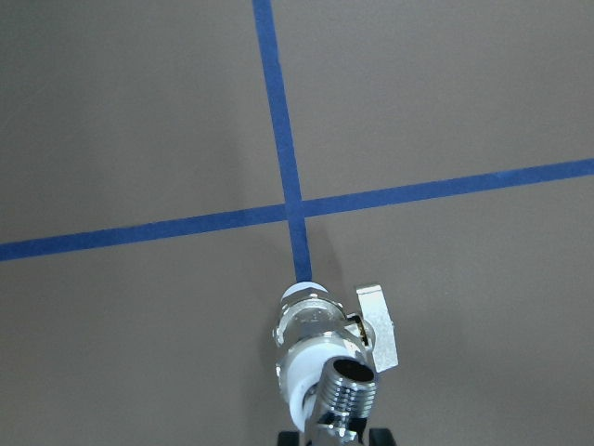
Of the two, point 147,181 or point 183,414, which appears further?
point 183,414

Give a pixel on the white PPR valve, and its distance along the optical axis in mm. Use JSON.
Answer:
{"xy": [305, 321], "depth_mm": 214}

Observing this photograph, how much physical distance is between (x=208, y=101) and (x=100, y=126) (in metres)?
0.063

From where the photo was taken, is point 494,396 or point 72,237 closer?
point 72,237

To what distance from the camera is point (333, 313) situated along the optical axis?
22.7 centimetres

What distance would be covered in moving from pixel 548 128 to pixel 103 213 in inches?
10.52

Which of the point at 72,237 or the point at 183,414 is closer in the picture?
the point at 72,237

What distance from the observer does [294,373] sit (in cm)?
18.0

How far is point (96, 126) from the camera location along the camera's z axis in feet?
0.799

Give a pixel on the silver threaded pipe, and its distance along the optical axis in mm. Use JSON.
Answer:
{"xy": [349, 384], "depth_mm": 147}

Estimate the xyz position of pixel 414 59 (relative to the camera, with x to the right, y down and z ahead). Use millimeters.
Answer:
(68, -94, 246)

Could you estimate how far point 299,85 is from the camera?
24.5 centimetres

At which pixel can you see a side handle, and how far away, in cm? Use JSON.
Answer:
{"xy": [380, 326], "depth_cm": 24.0}

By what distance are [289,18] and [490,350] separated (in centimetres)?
23.7

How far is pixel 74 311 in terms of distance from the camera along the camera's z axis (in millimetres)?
258

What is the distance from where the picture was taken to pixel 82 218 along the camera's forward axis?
0.251 metres

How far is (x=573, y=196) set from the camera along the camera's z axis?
0.862 feet

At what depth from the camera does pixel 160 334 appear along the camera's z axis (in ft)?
0.863

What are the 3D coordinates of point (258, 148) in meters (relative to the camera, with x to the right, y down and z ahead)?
(-0.022, -0.043, 0.250)

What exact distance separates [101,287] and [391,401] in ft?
0.637
